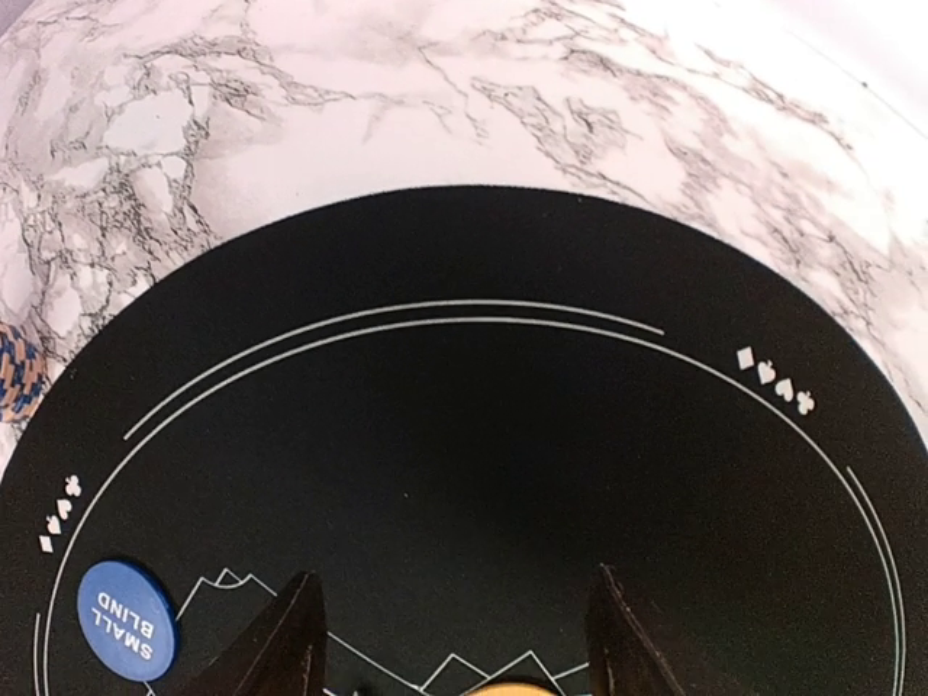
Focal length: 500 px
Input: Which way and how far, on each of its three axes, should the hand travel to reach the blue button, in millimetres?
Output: left 124, down 64, forward 23
